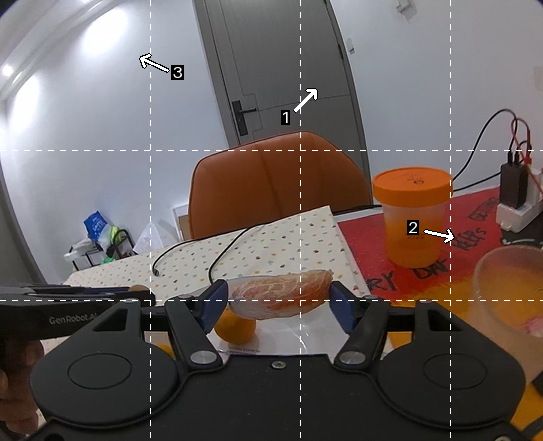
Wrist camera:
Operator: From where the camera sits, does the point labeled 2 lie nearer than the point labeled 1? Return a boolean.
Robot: True
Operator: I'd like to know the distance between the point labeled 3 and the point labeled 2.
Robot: The point labeled 2 lies at a distance from the point labeled 3 of about 1.98m.
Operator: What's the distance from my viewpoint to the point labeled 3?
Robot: Measured from the camera, the point labeled 3 is 1.31m away.
